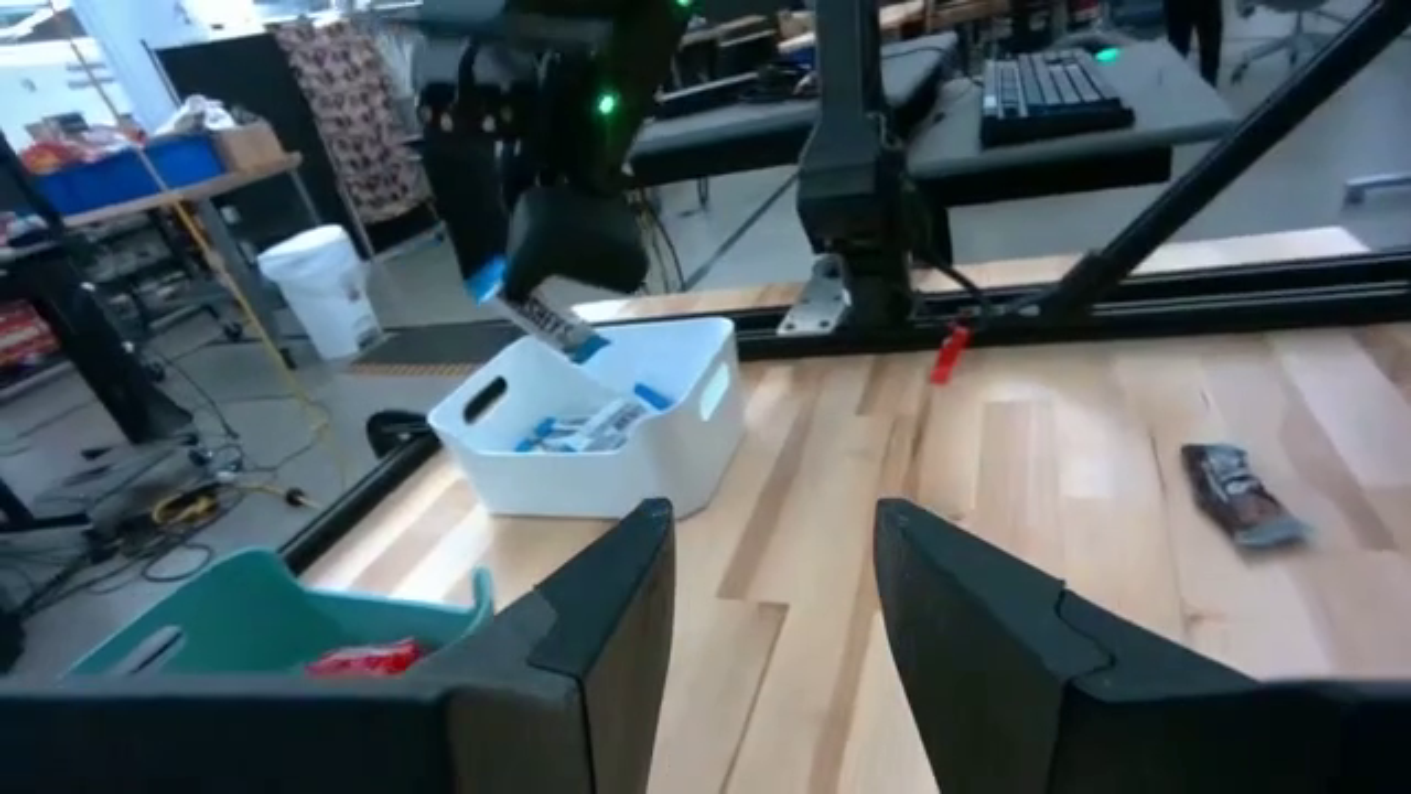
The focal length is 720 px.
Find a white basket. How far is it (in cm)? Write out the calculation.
Position in the image: (673, 356)
Edges: (441, 438), (742, 412)
Span in pixels = √((742 − 441)² + (438 − 412)²) = 302 px
Physical span ≈ 20.5 cm
Distance from the camera = focal length × physical span / span in pixels = 720 × 20.5 / 302 = 48.9 cm
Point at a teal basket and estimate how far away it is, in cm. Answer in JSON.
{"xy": [243, 620], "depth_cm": 38.8}
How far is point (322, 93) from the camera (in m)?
5.090
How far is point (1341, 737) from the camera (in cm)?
3.6
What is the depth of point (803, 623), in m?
0.357
